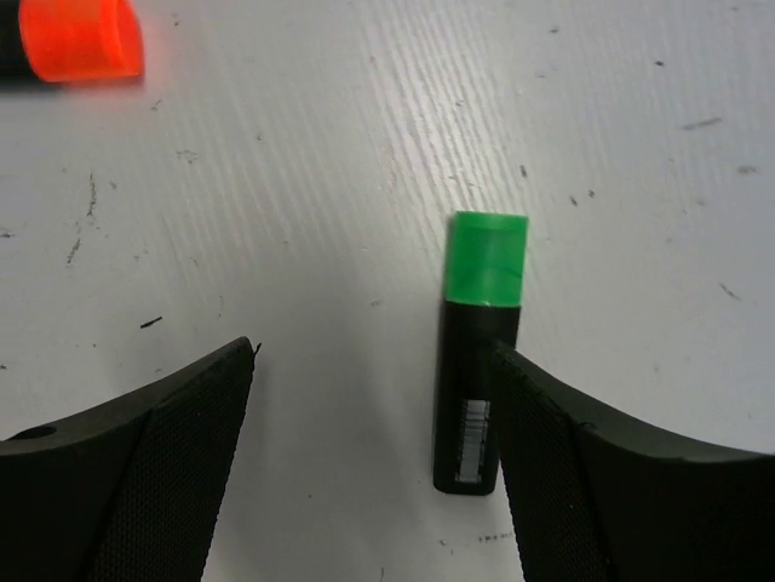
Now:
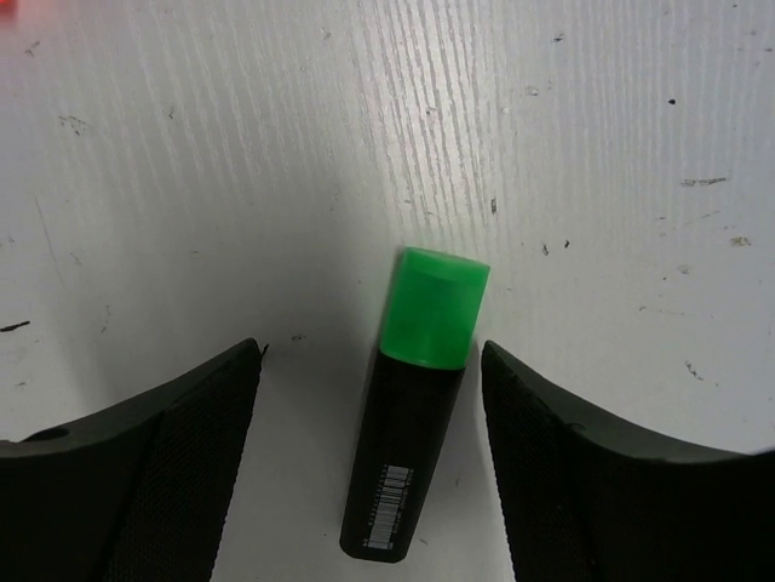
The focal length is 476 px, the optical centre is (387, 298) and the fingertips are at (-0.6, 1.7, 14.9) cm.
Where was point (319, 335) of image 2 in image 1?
[394, 298]
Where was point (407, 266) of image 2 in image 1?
[460, 225]
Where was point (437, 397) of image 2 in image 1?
[504, 329]
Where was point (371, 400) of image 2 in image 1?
[445, 344]
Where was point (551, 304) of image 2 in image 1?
[587, 247]
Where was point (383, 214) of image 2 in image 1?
[433, 190]
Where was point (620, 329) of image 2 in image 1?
[653, 262]
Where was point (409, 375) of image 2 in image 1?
[477, 313]
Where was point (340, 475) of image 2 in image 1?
[426, 423]
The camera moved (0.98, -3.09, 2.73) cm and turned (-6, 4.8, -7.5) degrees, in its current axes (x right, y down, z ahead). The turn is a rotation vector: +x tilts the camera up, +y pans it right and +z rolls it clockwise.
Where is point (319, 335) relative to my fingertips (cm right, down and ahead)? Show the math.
Match in image 1: (394, 298)
Lens distortion: small
With the camera's turn undone = (394, 298) rotated by (6, -4.8, 7.5) degrees = (357, 246)
Disparity in y = 246 - 335 = -89 px
Pixels from centre = 246 - 298 = -52 px
Depth = (focal length · move down - pixels from centre · move ahead) / disparity = (476 · (-3.09) - (-52) · 2.73) / (-89) = (-1470.84 - (-141.96)) / (-89) = -1328.88 / (-89) = 14.9 cm
Right of the camera = (x - centre x) · depth / focal length = (319 - 387) · 14.9 / 476 = -2.1 cm
Down from the camera = (y - centre y) · depth / focal length = (335 - 298) · 14.9 / 476 = 1.2 cm
Offset = (right, down, depth) - fingertips = (-2.1, 1.2, 14.9) - (-0.6, 1.7, 14.9) = (-1.5, -0.5, 0.0) cm
Would closing now pinch that exact spot? yes
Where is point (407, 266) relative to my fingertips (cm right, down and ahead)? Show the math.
Match in image 1: (460, 225)
Lens distortion: small
With the camera's turn undone = (460, 225) rotated by (6, -4.8, 7.5) degrees = (433, 182)
Disparity in y = 182 - 266 = -84 px
Pixels from centre = 182 - 298 = -116 px
Depth = (focal length · move down - pixels from centre · move ahead) / disparity = (476 · (-3.09) - (-116) · 2.73) / (-84) = (-1470.84 - (-316.68)) / (-84) = -1154.16 / (-84) = 13.7 cm
Right of the camera = (x - centre x) · depth / focal length = (407 - 387) · 13.7 / 476 = 0.6 cm
Down from the camera = (y - centre y) · depth / focal length = (266 - 298) · 13.7 / 476 = -0.9 cm
Offset = (right, down, depth) - fingertips = (0.6, -0.9, 13.7) - (-0.6, 1.7, 14.9) = (1.2, -2.6, -1.2) cm
Would closing now pinch that exact spot? no
